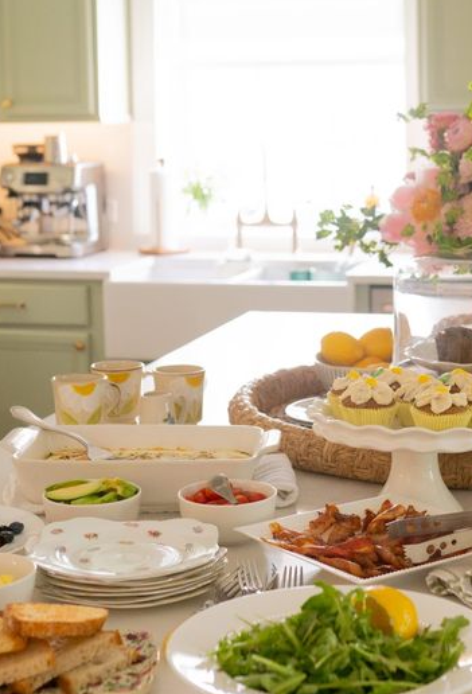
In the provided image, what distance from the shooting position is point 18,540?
1549 mm

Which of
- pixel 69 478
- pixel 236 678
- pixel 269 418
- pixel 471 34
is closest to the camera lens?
pixel 236 678

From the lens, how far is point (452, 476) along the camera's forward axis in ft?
6.08

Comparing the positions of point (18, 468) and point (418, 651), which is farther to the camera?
point (18, 468)

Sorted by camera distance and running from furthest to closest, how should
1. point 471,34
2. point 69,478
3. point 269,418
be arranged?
point 471,34
point 269,418
point 69,478

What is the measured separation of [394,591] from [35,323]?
356 cm

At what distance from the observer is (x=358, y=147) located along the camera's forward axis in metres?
5.14

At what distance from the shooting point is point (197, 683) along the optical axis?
3.68 feet

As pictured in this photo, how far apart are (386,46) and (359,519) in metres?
3.72

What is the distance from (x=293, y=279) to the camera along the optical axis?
4828mm

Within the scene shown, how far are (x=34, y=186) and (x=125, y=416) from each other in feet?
9.79

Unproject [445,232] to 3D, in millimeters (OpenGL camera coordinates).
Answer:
(297, 162, -1972)

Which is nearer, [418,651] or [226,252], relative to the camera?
[418,651]

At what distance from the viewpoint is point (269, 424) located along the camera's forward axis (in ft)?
6.75

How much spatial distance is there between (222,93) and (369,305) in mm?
1366

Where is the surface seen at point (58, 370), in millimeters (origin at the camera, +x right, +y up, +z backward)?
(-580, -75, -4665)

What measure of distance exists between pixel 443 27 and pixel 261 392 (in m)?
2.51

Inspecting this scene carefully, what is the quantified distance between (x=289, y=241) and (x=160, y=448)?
3.30 meters

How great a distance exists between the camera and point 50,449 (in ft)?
6.11

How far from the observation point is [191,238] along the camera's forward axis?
5201 millimetres

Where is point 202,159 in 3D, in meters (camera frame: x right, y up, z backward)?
(-0.13, 0.71, -5.29)

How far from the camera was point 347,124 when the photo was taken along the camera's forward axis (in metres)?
5.14

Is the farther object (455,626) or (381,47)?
(381,47)
